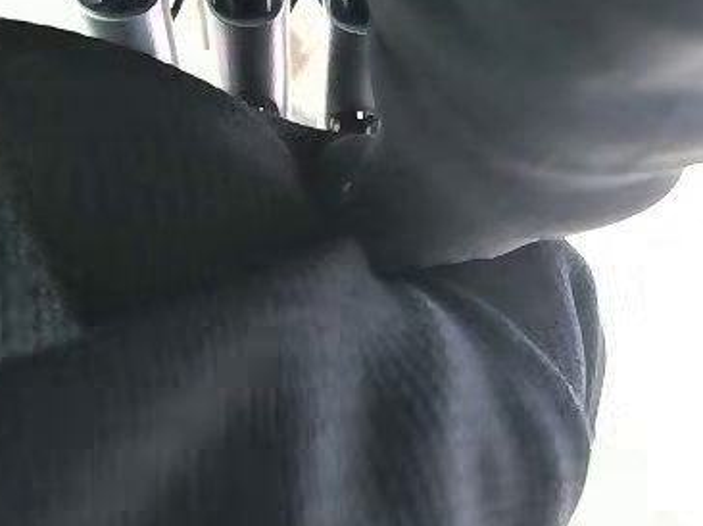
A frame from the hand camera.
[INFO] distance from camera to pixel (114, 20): 10.3 cm
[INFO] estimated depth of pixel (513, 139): 7.0 cm
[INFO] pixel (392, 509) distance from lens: 6.9 cm
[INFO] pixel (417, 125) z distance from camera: 7.5 cm
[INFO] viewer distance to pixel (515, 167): 7.4 cm
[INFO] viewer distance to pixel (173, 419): 6.5 cm
